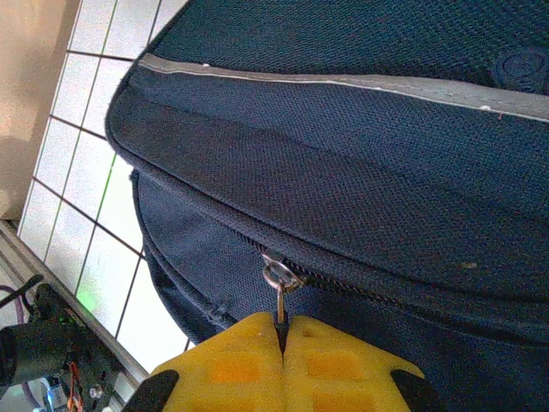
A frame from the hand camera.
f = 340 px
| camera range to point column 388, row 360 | 7 cm |
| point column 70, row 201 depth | 45 cm |
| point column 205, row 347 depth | 7 cm |
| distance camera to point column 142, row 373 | 34 cm |
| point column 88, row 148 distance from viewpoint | 44 cm |
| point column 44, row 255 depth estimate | 48 cm |
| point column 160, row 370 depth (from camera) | 6 cm |
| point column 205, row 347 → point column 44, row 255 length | 51 cm |
